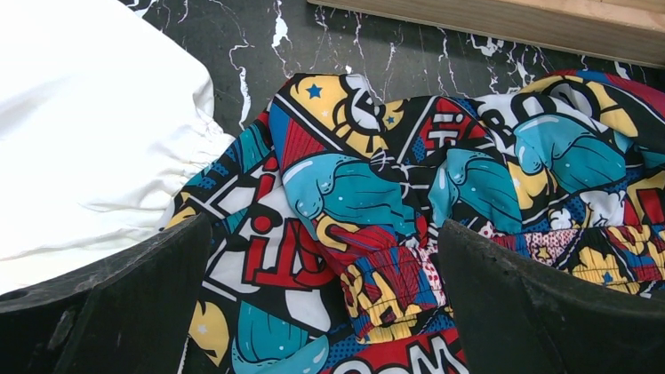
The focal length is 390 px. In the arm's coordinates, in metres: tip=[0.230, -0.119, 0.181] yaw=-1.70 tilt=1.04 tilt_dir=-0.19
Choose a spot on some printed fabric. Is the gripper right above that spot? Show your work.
Printed fabric: pixel (563, 165)
Going straight down, the gripper lands at: (306, 230)
Gap right in the picture ≈ 0.198 m
Gap up in the picture ≈ 0.051 m
Picture right, in the arm's axes = (cos(yaw), sin(yaw)) = (cos(-1.70), sin(-1.70)) = (-0.129, -0.992)
Picture up, in the arm's axes = (-sin(yaw), cos(yaw)) = (0.992, -0.129)
Move = gap right × picture right + gap up × picture up = 0.198 × (-0.129, -0.992) + 0.051 × (0.992, -0.129) = (0.025, -0.203) m
Goal = tip + move = (0.230, -0.119) + (0.025, -0.203) = (0.255, -0.322) m
Length of the move = √(0.025² + (-0.203)²) = 0.205 m
Lined up (within 0.02 m)? 0.205 ≥ 0.02, so no
